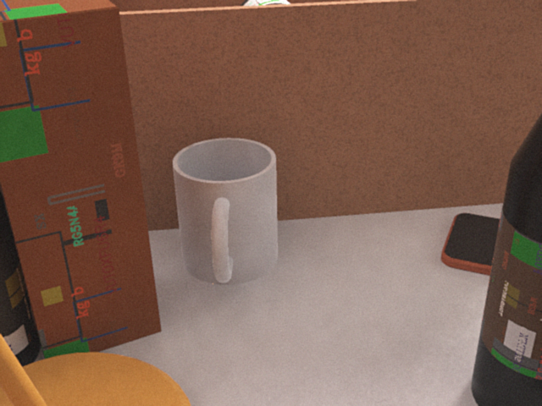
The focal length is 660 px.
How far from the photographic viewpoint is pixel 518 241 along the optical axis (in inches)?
11.77

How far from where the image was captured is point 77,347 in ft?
1.28

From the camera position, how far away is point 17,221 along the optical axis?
34.0 centimetres

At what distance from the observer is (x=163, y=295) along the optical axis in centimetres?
44.9

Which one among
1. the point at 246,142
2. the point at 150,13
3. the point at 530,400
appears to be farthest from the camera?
the point at 246,142

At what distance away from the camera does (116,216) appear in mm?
365

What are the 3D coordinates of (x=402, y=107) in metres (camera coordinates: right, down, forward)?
(0.099, -0.072, 0.495)

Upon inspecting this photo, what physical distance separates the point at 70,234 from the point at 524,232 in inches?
9.08

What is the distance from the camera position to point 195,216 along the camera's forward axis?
43.7 centimetres

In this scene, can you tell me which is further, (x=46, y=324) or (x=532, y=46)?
(x=532, y=46)

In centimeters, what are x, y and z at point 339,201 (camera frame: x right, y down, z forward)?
(5.5, -0.1, 52.9)

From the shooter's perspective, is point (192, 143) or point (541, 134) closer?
point (541, 134)

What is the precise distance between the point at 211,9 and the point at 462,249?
0.24 m

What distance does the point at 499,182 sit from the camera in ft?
1.76

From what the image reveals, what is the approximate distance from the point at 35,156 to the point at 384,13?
0.26 meters

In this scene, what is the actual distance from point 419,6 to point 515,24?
0.07 meters

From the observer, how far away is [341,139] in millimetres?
502
